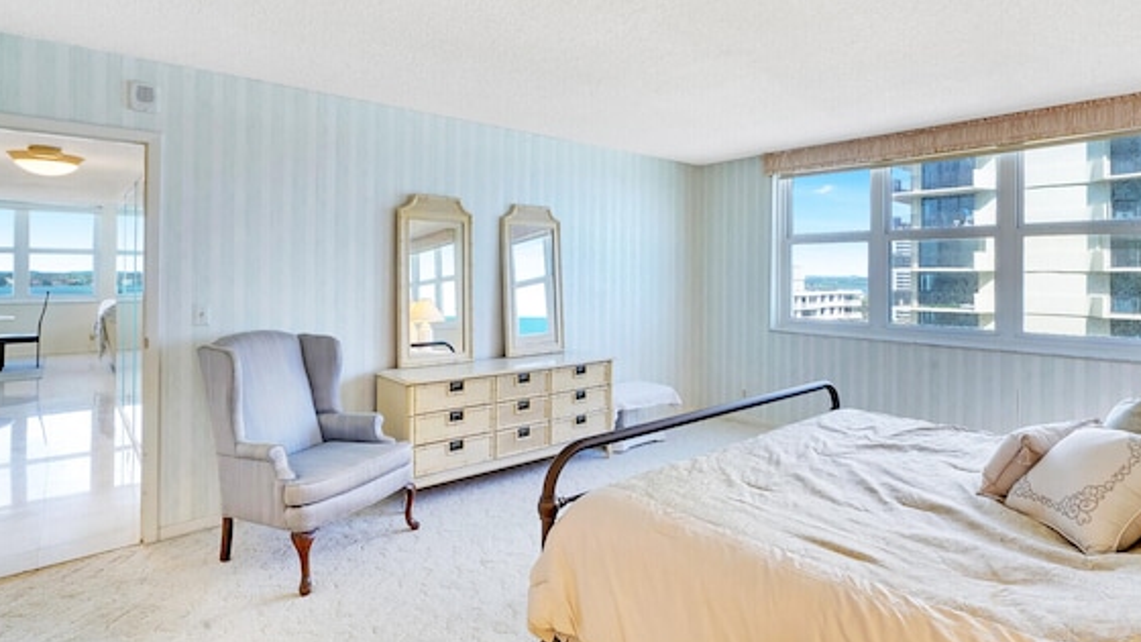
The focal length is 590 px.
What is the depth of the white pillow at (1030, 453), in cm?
190.1
